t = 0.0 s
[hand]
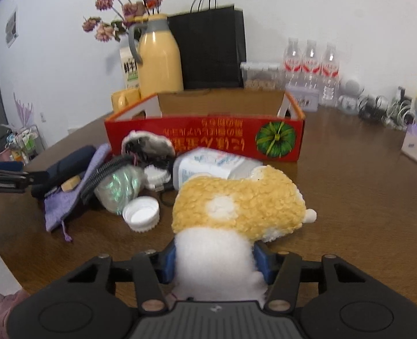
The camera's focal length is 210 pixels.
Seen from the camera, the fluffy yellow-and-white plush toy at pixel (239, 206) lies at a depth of 0.126 m.
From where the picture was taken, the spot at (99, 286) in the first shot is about 0.061 m away.
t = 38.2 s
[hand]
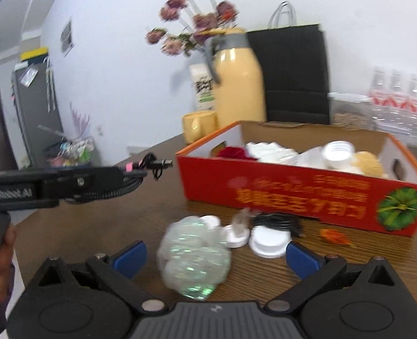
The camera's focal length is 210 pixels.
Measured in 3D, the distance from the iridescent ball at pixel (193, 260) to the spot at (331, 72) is 0.688 m.
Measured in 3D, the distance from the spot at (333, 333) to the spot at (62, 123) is 2.930 m.
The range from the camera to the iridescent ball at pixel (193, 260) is 0.150 m.
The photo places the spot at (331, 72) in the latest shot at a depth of 0.555 m.
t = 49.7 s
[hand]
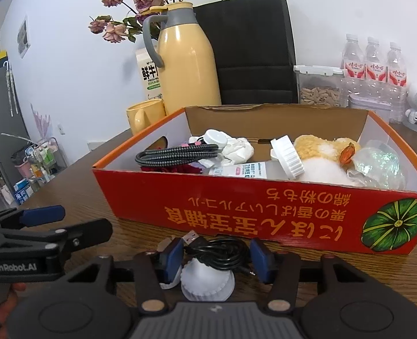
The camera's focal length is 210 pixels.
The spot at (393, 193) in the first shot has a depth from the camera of 0.231 m.
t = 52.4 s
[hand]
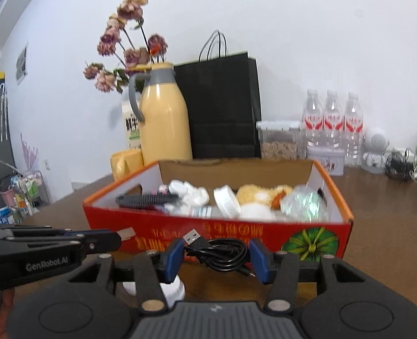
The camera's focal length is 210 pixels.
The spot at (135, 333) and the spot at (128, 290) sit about 0.187 m from each other.
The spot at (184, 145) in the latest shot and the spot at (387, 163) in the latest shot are 0.617 m apart.
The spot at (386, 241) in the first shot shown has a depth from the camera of 0.166 m.
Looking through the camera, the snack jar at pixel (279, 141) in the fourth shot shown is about 0.537 m away.
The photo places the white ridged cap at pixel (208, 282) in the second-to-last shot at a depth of 0.137 m.
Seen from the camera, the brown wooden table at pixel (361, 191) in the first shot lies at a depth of 0.241 m.
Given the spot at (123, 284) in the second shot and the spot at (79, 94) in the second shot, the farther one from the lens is the spot at (79, 94) in the second shot.
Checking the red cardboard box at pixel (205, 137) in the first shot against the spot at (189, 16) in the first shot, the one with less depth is the red cardboard box at pixel (205, 137) in the first shot.
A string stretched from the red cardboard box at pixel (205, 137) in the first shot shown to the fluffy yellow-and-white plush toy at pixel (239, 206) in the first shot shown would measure 0.196 m.
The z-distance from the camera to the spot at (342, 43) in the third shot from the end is 0.489 m.
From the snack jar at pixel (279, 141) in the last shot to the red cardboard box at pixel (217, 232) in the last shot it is 0.401 m.
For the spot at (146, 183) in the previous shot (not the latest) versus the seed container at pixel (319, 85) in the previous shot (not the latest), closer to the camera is the spot at (146, 183) in the previous shot (not the latest).
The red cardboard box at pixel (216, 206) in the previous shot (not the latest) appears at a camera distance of 0.167 m.
